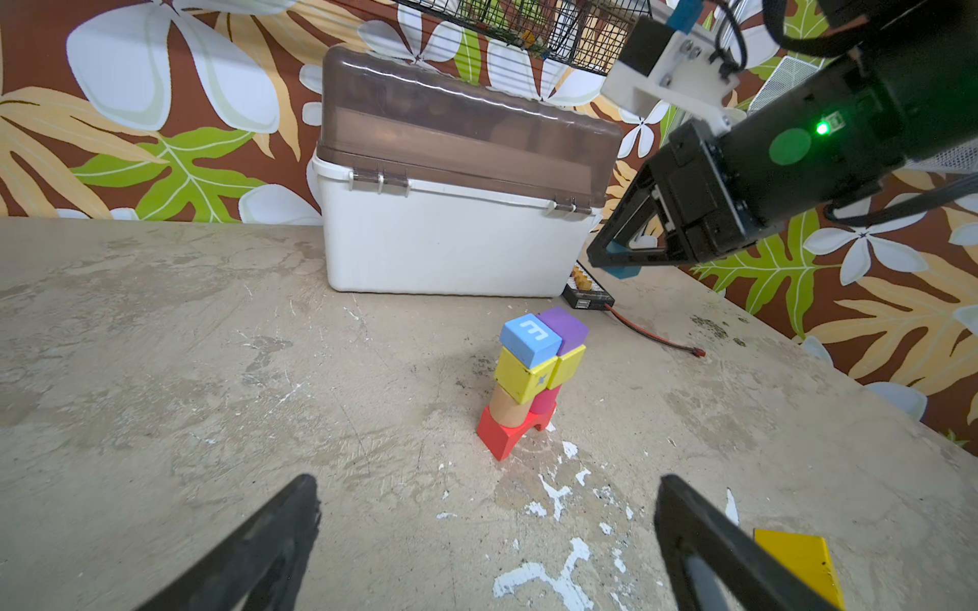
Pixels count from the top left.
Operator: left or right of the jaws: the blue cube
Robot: Right.
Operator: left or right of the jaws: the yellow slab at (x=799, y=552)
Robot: Right.
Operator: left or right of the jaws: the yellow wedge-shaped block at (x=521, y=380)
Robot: Right.
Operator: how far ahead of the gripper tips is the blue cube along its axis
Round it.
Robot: 13 cm.
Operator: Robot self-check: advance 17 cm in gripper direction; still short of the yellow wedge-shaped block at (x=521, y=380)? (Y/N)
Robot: N.
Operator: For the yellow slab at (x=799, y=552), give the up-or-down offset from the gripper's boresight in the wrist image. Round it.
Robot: Down by 17 cm.
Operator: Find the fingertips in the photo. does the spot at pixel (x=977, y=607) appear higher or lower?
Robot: Lower.
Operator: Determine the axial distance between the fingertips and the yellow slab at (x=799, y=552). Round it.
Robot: 8 cm.
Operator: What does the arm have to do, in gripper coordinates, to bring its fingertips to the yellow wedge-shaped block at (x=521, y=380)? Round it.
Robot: Right by 3 cm; down by 6 cm; forward by 12 cm.
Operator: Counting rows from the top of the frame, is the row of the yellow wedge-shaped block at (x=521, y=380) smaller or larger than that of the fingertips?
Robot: Smaller.
